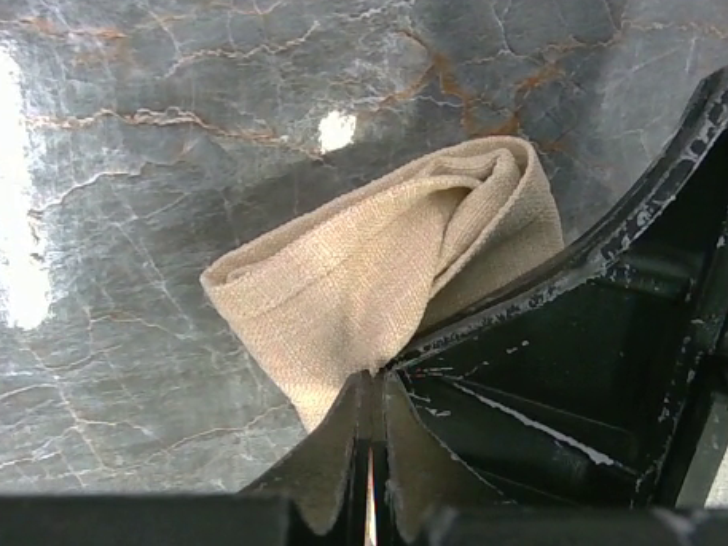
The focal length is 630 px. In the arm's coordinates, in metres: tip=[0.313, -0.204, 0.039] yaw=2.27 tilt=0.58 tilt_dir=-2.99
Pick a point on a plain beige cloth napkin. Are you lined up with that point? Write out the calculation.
Plain beige cloth napkin: at (327, 295)
Spot straight below the gripper: (339, 336)
Error right in the picture ~ -0.008 m
Error up in the picture ~ 0.021 m
Picture right, in the arm's axes = (cos(yaw), sin(yaw)) = (cos(2.27), sin(2.27)) = (-0.644, 0.765)
Picture up, in the arm's axes = (-sin(yaw), cos(yaw)) = (-0.765, -0.644)
Move = error right * picture right + error up * picture up = -0.008 * (-0.644, 0.765) + 0.021 * (-0.765, -0.644) = (-0.011, -0.020) m
Goal = tip + move = (0.313, -0.204) + (-0.011, -0.020) = (0.302, -0.224) m
Distance to move = sqrt((-0.011)**2 + (-0.020)**2) = 0.023 m
Lined up (within 0.02 m)? 0.023 >= 0.02, so no
